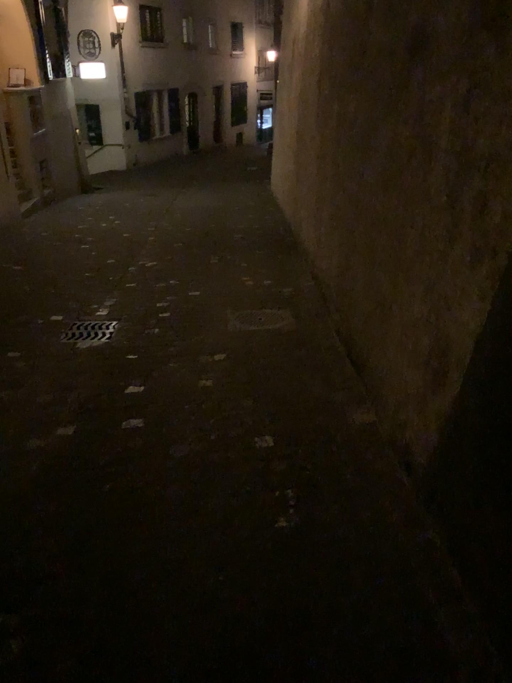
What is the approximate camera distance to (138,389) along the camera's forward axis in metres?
3.24

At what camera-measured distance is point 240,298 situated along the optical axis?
4.97 meters

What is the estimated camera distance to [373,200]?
2.99 meters

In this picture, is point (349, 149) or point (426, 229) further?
point (349, 149)

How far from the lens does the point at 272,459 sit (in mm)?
2480

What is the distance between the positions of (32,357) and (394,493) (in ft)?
8.65

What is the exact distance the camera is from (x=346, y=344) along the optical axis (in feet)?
12.1

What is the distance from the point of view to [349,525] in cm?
204

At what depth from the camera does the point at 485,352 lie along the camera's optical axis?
158cm

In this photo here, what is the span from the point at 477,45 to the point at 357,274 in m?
1.71

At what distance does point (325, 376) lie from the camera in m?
3.34

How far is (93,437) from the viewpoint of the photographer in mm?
2727

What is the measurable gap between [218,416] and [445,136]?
1.69 m

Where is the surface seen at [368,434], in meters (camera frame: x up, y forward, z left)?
(-0.47, 2.64, -0.53)

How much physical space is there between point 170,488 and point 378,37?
2.45m

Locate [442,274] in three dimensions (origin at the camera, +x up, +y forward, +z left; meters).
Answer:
(0.20, 1.90, -0.63)

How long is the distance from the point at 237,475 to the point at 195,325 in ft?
6.92

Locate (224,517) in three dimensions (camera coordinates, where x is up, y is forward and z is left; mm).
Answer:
(-686, 2109, 116)

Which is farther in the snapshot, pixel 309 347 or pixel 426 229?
pixel 309 347

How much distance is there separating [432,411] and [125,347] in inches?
98.8
